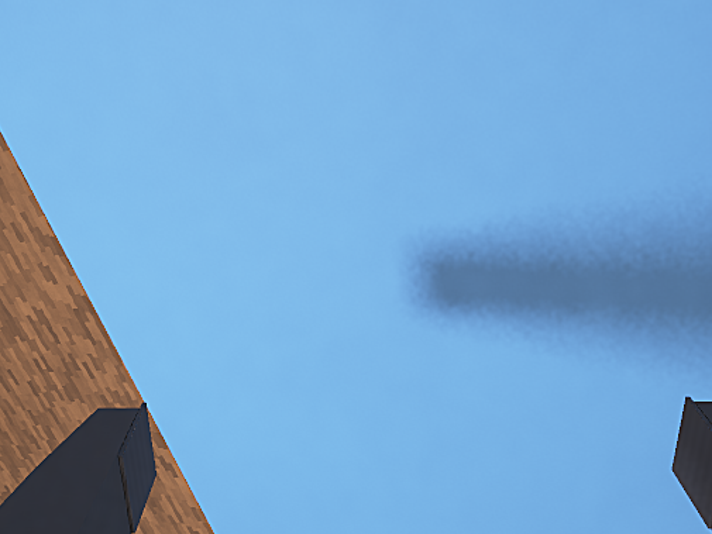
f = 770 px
Is pixel (680,193) less than 20 cm from the camera?
=> yes
What's the depth of pixel (10,261) in this frame?
=> approximately 150 cm
How far off is pixel (145,140) from whoever took this picture?
=> approximately 19 cm
What's the depth to pixel (277,402)?
=> approximately 22 cm
If I'm looking through this camera, how far away is pixel (326,34)?
=> approximately 16 cm
When you look at this picture and think about how far things are from the camera, which would you say is nearer, pixel (323,400) or pixel (253,157)?
=> pixel (253,157)
